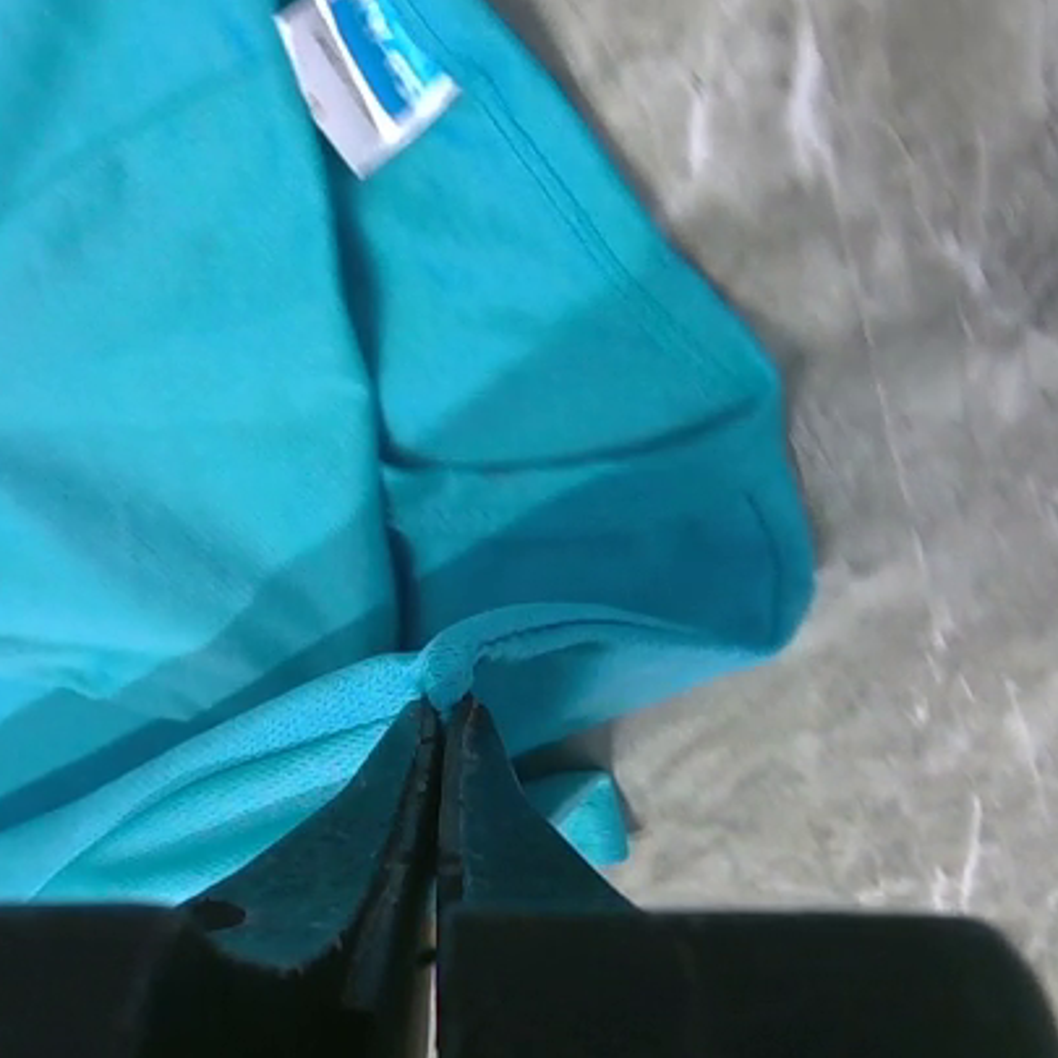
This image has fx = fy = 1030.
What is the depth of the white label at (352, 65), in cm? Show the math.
True span ≈ 1.9 cm
Endpoints: (307, 97), (406, 29)
Span in the image = √((406 − 307)² + (97 − 29)²) = 120 px
Distance from the camera = focal length × true span / span in the image = 1030 × 1.9 / 120 = 16.3 cm
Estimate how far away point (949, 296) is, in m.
0.157
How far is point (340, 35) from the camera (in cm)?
15.8
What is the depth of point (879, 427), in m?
0.171
